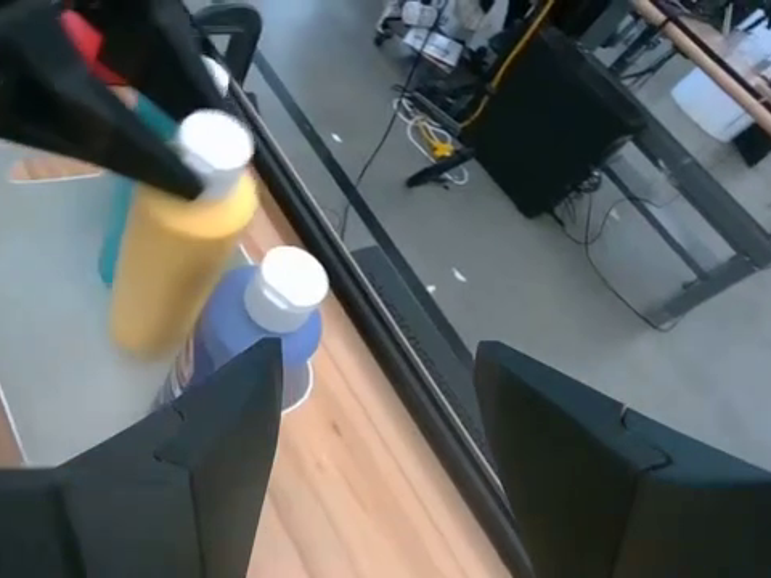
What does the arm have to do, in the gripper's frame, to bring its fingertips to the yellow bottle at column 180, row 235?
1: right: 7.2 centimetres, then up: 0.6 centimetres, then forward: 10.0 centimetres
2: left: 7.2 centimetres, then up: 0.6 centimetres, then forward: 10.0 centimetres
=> 2
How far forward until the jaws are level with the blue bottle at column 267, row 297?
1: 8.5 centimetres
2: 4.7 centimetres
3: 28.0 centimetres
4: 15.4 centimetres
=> 1
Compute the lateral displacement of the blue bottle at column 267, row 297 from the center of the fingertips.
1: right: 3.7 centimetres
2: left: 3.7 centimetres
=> 2
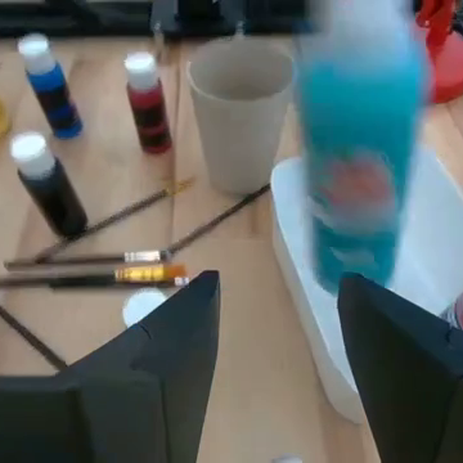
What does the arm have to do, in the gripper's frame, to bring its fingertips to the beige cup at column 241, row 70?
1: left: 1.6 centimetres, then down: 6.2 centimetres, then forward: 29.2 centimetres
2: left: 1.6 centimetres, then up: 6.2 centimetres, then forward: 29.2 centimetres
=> 2
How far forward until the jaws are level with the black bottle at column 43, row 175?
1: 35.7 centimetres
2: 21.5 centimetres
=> 2
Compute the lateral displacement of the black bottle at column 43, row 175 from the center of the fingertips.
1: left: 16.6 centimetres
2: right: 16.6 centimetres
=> 1
